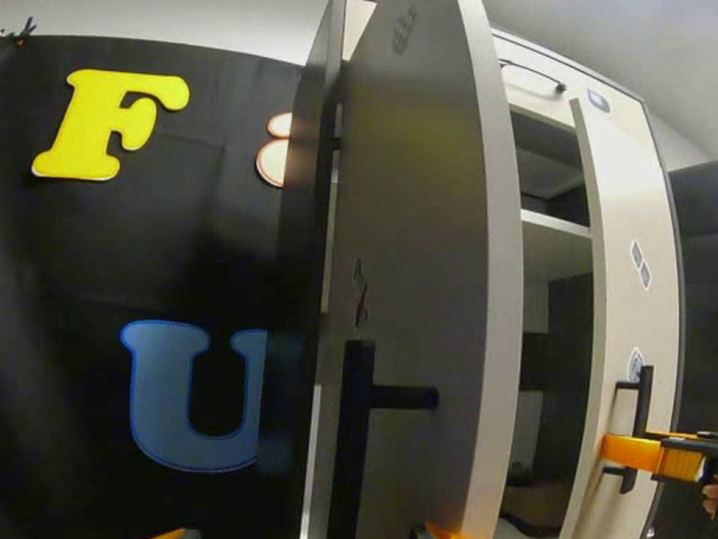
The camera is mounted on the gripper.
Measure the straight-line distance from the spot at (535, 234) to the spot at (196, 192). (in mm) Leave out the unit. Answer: 564
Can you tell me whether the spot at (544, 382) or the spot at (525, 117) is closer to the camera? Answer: spot at (525, 117)
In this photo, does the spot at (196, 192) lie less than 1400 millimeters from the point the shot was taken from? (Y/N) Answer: Y
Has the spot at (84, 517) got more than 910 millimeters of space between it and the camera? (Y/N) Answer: N
